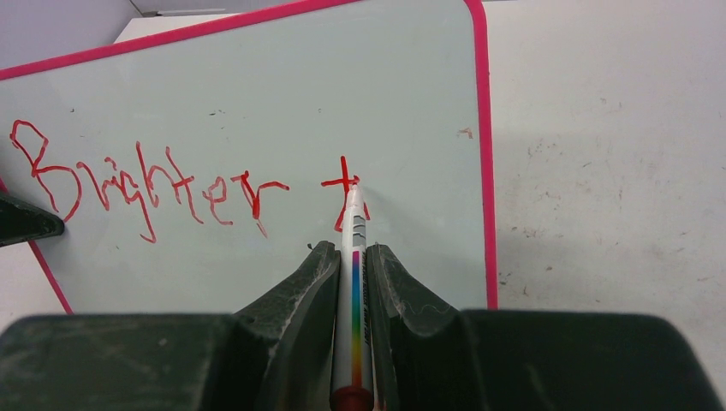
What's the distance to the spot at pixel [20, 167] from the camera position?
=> 0.260 m
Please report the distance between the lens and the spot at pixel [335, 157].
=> 0.206 m
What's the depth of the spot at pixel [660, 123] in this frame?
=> 0.350 m
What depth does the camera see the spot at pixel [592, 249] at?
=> 0.313 m
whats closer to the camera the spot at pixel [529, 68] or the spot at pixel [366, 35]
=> the spot at pixel [366, 35]
